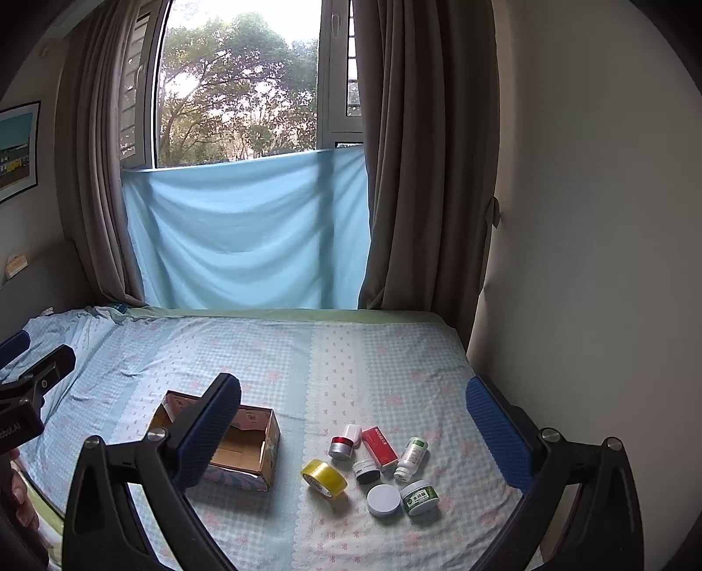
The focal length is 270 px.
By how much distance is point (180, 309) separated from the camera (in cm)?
106.4

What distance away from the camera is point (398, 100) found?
675mm

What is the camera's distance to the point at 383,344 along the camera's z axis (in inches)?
35.57

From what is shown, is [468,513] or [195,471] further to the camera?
[468,513]

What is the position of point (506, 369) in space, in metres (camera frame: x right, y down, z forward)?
(0.544, 0.242, 0.816)

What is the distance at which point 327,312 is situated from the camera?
3.504ft

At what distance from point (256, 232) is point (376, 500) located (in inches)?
43.45

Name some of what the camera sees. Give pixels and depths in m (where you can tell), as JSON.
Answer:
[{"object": "red box", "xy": [380, 445], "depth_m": 0.552}, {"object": "dark-lidded jar", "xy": [366, 470], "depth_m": 0.488}, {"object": "wall", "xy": [592, 263]}, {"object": "red-banded silver jar", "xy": [343, 444], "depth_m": 0.556}, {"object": "green-labelled jar", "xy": [420, 496], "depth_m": 0.412}, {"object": "grey-lidded jar", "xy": [384, 500], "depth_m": 0.433}]

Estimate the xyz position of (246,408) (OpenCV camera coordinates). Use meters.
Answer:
(-0.247, 0.253, 0.564)

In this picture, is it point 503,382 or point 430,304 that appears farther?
point 430,304

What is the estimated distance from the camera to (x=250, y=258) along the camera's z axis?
118.9 centimetres

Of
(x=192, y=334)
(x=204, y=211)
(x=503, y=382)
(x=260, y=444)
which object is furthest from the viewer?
(x=204, y=211)

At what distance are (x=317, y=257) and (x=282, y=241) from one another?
0.176 meters

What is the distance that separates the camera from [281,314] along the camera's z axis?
3.424 ft

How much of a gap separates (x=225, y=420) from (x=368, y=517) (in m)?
0.529

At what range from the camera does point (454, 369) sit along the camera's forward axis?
0.803 meters

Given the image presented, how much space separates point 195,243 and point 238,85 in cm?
78.1

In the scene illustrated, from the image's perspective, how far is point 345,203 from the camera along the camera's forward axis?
1.084m
